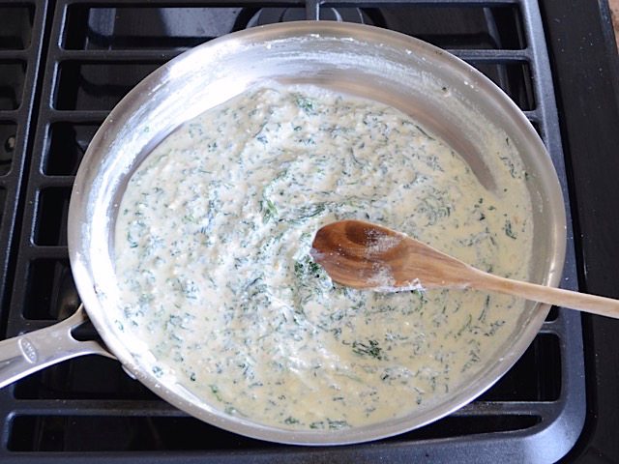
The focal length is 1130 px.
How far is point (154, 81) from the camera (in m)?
0.670
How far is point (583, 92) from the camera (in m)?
0.683
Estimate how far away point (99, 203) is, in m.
0.663
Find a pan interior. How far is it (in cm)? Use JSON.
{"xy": [332, 70], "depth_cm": 71.0}
